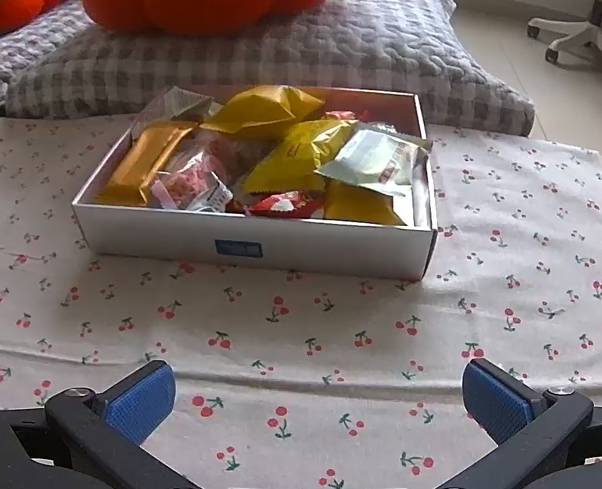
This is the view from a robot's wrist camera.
Camera distance of the gold bar seen at (x=145, y=162)?
32.9 cm

how far away is the gold bar seen at (x=145, y=162) from the surface at (x=510, y=216)
29.4 cm

For this image, determine the depth of the box seen at (x=257, y=249).
30.8 cm

Need depth of the surface at (x=47, y=79) from the camera.
48.5 cm

In this image, which is closer: the surface at (x=493, y=311) or the surface at (x=349, y=477)?
the surface at (x=349, y=477)

The surface at (x=596, y=415) or the surface at (x=31, y=305), farther from camera?
the surface at (x=31, y=305)

Which one is less deep in the scene, the surface at (x=510, y=216) or the surface at (x=73, y=329)?
the surface at (x=73, y=329)

